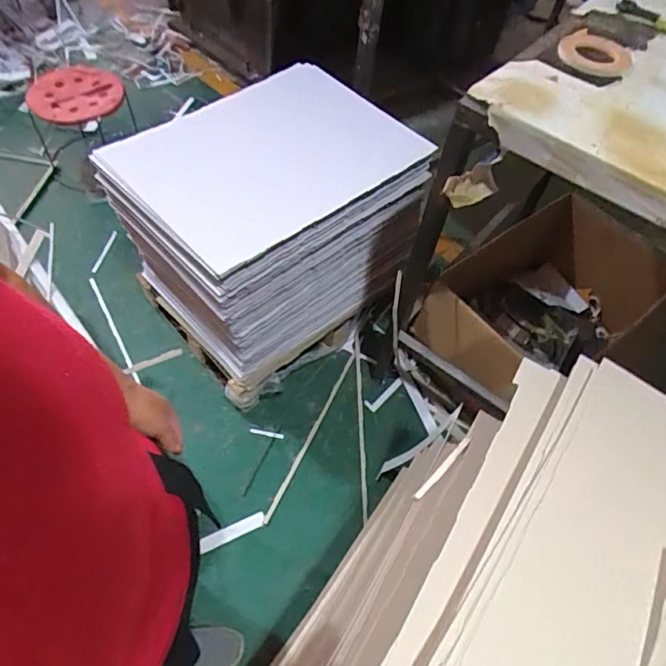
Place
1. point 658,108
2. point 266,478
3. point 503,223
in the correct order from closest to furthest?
point 658,108 < point 266,478 < point 503,223

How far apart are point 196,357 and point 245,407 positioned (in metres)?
0.21

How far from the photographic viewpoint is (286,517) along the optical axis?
131.8 cm

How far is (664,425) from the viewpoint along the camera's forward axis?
2.239 ft

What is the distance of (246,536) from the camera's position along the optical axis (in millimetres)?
1280

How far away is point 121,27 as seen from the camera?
2.38 m

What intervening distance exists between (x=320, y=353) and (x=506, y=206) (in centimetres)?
75.0

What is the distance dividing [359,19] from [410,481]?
116.5 centimetres

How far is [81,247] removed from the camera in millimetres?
1878

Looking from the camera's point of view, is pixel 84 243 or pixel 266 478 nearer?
pixel 266 478

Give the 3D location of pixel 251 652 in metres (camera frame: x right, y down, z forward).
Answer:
(-0.183, 0.721, 1.141)

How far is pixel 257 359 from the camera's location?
1.35m

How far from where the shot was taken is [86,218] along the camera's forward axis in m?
1.84

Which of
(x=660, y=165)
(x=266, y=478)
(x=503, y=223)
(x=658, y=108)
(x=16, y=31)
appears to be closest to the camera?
(x=660, y=165)

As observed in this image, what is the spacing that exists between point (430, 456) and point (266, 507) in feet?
1.52

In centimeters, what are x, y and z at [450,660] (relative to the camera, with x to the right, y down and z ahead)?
(13.0, 36.2, 56.0)

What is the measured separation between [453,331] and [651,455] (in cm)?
76.0

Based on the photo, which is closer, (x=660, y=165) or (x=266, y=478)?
(x=660, y=165)

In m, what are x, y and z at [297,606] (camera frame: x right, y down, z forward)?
(-0.084, 0.646, 1.193)

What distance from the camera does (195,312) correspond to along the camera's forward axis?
1337 mm

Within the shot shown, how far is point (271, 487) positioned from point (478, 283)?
3.024ft

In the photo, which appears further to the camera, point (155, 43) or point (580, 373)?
point (155, 43)

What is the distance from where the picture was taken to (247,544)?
50.03 inches
